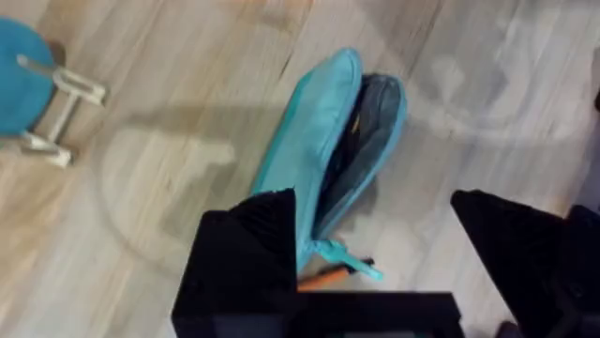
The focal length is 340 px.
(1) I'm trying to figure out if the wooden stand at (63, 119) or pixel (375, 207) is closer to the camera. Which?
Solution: the wooden stand at (63, 119)
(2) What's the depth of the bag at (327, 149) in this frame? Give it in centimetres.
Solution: around 29.0 centimetres
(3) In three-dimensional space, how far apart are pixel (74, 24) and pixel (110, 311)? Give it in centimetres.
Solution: around 28.3 centimetres
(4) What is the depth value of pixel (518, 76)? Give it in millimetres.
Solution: around 421 millimetres
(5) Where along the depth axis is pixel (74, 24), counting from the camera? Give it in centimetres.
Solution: around 33.0 centimetres
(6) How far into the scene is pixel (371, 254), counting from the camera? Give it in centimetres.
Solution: around 39.2 centimetres
